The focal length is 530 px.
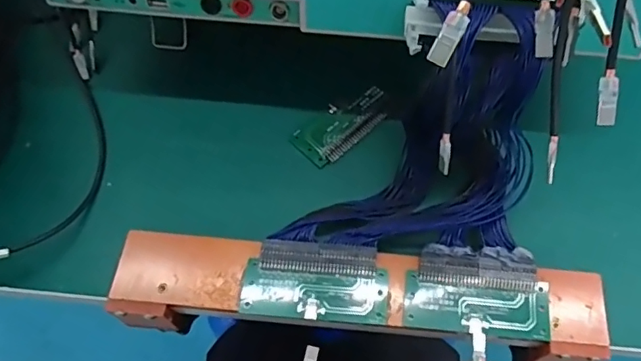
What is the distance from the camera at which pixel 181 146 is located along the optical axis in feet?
1.45

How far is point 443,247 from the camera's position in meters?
0.37

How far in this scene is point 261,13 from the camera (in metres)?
0.37

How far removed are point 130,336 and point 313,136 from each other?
1.27m

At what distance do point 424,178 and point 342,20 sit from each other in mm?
132

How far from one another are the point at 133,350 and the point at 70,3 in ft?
4.28

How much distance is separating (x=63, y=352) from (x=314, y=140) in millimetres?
1272

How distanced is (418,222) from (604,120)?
0.577 ft

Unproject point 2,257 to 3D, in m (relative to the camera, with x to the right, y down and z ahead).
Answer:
(-0.211, 0.051, 0.372)

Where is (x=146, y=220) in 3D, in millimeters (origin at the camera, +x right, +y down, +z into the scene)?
(-135, 31, 425)

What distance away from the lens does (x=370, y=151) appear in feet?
1.38

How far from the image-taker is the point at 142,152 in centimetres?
43.5

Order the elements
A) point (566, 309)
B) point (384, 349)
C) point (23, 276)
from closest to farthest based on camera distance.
1. point (566, 309)
2. point (23, 276)
3. point (384, 349)

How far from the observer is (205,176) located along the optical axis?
43.9cm

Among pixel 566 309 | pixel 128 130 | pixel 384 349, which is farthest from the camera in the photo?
pixel 384 349

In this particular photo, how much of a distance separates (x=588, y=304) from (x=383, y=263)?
0.14 metres

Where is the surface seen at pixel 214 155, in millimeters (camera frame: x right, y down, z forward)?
(-87, -21, 442)

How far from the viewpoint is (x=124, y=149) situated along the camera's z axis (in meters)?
0.43

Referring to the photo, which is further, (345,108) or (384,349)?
(384,349)

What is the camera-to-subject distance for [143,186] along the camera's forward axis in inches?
16.98

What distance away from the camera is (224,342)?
0.53 meters

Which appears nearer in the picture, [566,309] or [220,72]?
[566,309]

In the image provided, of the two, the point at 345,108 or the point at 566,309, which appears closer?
the point at 566,309
